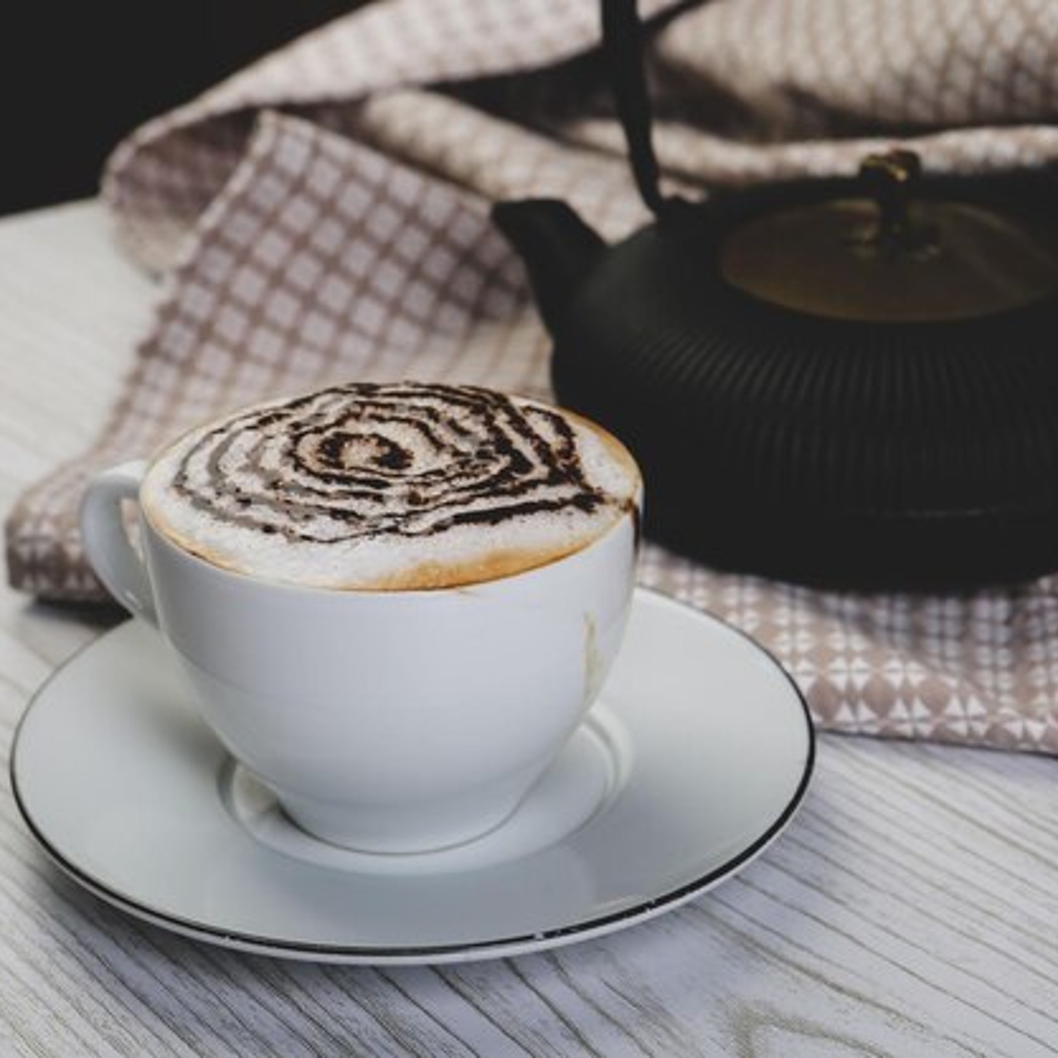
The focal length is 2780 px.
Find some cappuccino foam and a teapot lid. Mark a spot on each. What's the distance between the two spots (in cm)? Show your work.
Cappuccino foam: at (391, 485), depth ≈ 53.0 cm
Teapot lid: at (894, 254), depth ≈ 67.6 cm
Difference in the image plane ≈ 12.3 cm
Depth difference = 67.6 − 53.0 = 14.6 cm
Distance = √(difference in the image plane² + depth difference²) = √(12.3² + 14.6²) = 19.1 cm
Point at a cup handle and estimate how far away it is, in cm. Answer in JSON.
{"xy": [115, 539], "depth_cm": 58.1}
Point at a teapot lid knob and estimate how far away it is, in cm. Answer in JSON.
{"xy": [896, 201], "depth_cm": 67.5}
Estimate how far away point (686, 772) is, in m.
0.570
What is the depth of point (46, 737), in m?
0.576
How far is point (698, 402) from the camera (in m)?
0.660
